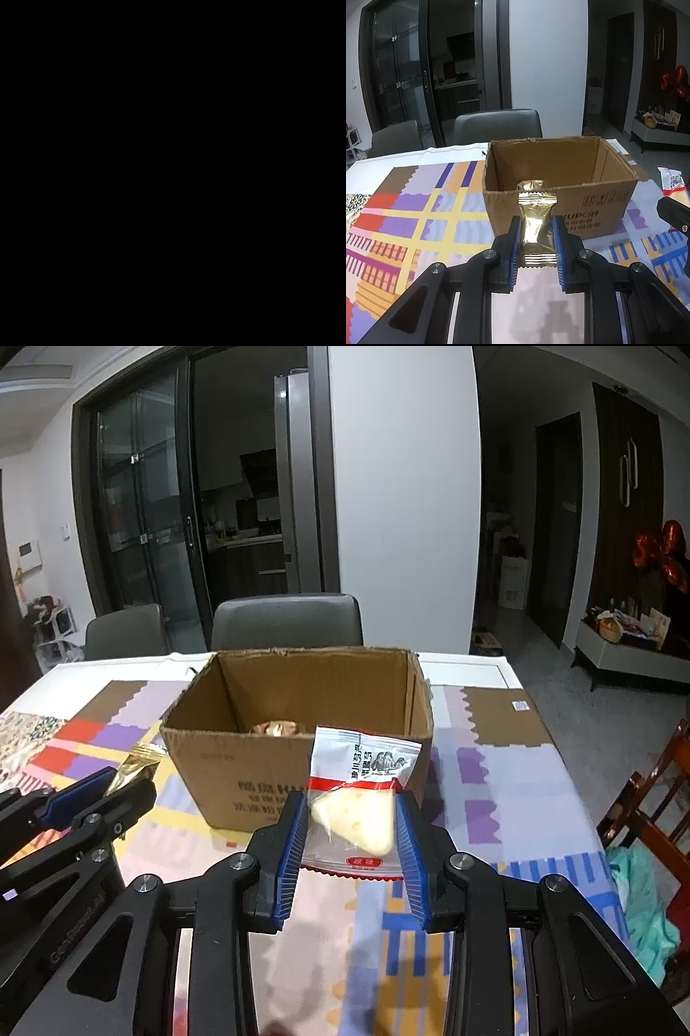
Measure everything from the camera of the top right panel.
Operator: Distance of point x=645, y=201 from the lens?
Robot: About 36.5cm.
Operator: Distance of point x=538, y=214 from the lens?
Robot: About 12.3cm.
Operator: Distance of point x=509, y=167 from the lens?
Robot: About 36.7cm.
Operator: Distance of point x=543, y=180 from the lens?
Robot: About 39.0cm.
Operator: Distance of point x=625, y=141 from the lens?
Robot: About 223.2cm.
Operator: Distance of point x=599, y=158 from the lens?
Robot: About 35.0cm.
